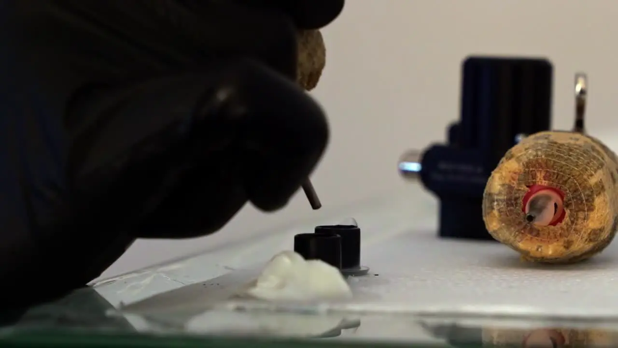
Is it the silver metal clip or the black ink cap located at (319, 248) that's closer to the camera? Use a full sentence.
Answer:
Measured from the camera, the closer of the silver metal clip and the black ink cap located at (319, 248) is the black ink cap.
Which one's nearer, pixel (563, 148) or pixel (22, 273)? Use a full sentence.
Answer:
Out of pixel (563, 148) and pixel (22, 273), closest to the camera is pixel (22, 273).
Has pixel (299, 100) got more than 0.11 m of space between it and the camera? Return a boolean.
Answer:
True
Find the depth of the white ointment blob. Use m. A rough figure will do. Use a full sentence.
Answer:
In camera coordinates, the white ointment blob has a depth of 0.29 m.
